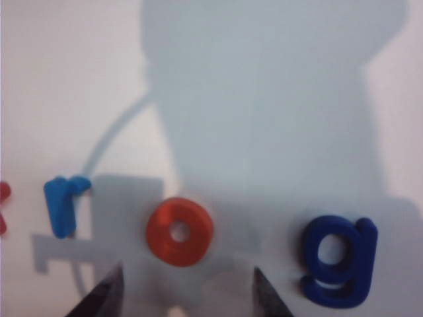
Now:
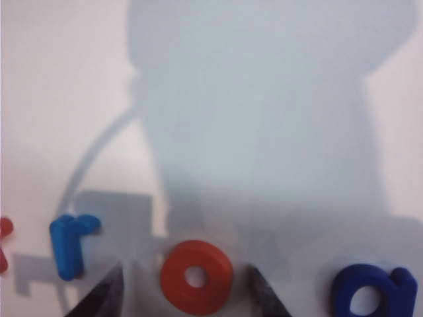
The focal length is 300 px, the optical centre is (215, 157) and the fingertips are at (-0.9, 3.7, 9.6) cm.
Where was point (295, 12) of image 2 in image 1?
out of view
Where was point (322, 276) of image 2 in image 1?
[293, 228]
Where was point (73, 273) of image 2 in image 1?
[67, 231]
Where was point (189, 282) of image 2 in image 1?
[173, 236]
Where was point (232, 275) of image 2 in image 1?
[212, 231]
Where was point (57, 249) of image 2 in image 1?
[50, 208]
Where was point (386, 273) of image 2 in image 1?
[352, 223]
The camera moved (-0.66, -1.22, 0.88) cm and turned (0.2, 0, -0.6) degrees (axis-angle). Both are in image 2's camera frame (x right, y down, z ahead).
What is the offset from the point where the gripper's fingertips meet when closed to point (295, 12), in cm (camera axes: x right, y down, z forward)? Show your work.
In image 1: out of view, so can't triangulate
Estimated depth: about 8.1 cm
Right of the camera = (x - centre x) * depth / focal length = (295 - 215) * 8.1 / 300 = 2.2 cm
Down from the camera = (y - centre y) * depth / focal length = (12 - 157) * 8.1 / 300 = -3.9 cm
From the fingertips = (right, down, depth) - fingertips = (2.2, -3.9, 8.1) - (-0.9, 3.7, 9.6) = (3.1, -7.6, -1.5) cm
Is that point where the fingertips would close? no
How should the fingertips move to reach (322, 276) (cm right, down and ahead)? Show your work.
In image 1: (293, 228)
Lens distortion: small
Corrected for the turn = (293, 228) rotated by (-0.2, 0, 0.6) degrees = (292, 230)
Disparity in y = 230 - 276 = -46 px
Pixels from centre = 230 - 157 = 73 px
Depth = (focal length * move down - pixels from centre * move ahead) / disparity = (300 * (-1.22) - 73 * 0.88) / (-46) = (-366 - 64.24) / (-46) = -430.24 / (-46) = 9.4 cm
Right of the camera = (x - centre x) * depth / focal length = (322 - 215) * 9.4 / 300 = 3.4 cm
Down from the camera = (y - centre y) * depth / focal length = (276 - 157) * 9.4 / 300 = 3.7 cm
From the fingertips = (right, down, depth) - fingertips = (3.4, 3.7, 9.4) - (-0.9, 3.7, 9.6) = (4.3, 0.0, -0.2) cm
Is that point where the fingertips would close? maybe
